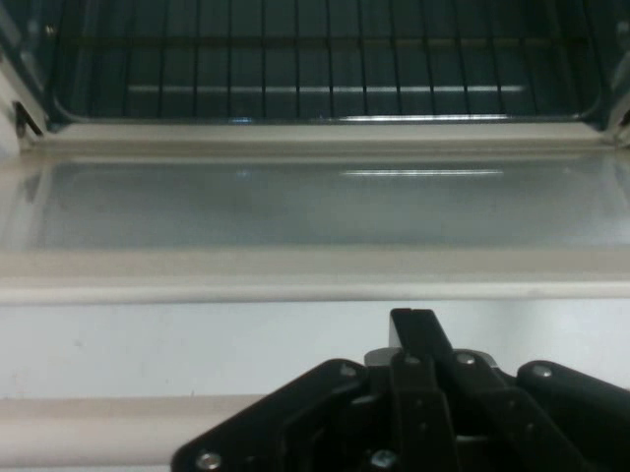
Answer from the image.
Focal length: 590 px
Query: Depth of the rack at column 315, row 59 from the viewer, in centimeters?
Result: ~44.6 cm
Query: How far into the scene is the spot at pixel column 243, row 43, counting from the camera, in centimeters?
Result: ~45.0 cm
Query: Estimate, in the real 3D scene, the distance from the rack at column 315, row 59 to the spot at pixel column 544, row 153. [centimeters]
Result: ~17.9 cm
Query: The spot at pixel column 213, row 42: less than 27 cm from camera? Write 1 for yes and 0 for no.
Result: 0
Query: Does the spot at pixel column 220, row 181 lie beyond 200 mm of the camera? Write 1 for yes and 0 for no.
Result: 1
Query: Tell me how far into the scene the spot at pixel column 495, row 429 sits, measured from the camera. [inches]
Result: ~4.2 in
